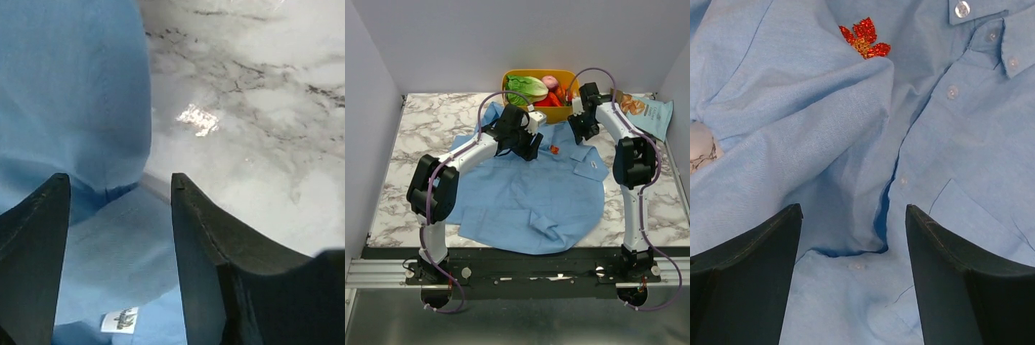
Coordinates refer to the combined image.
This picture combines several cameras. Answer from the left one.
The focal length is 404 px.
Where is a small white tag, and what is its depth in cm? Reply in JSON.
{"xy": [125, 320], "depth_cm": 22.0}
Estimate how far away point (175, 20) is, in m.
0.143
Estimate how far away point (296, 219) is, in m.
0.193
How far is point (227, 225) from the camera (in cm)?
9.3
